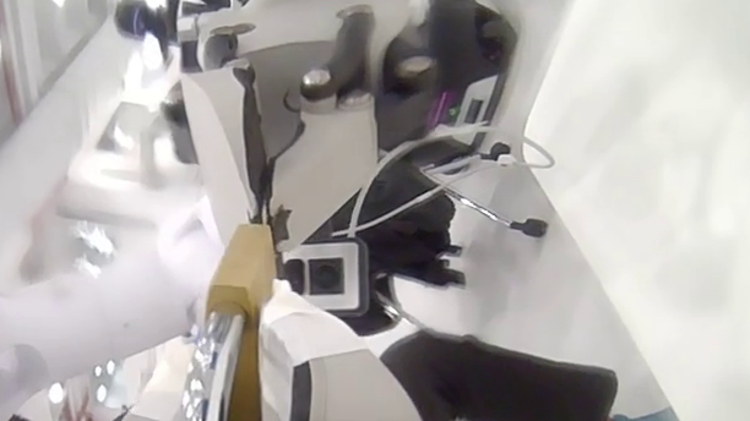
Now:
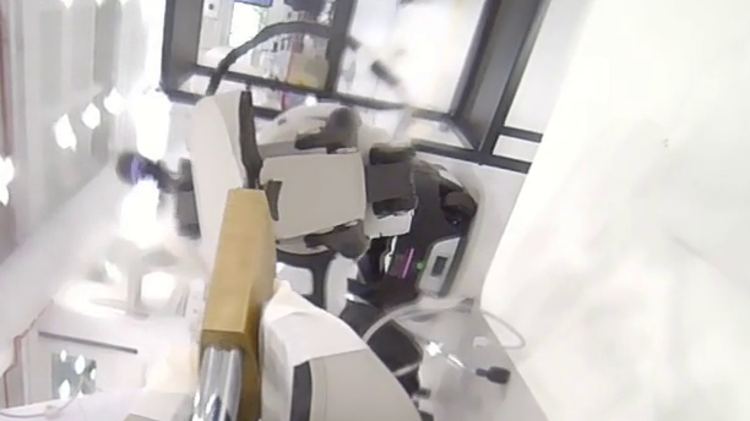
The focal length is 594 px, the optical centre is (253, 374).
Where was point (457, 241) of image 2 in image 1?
[495, 80]
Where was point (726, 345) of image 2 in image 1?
out of view
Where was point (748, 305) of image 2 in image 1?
out of view
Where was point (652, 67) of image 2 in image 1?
out of view
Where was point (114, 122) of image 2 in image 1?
out of view
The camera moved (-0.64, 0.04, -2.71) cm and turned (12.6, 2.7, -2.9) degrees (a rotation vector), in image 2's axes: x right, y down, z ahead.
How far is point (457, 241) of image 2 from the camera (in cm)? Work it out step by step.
Match in image 1: (495, 80)
Lens distortion: too large to triangulate
Depth ≈ 205.1 cm
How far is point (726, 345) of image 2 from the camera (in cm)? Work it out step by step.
Match in image 1: out of view, so can't triangulate
Depth ≈ 26.2 cm
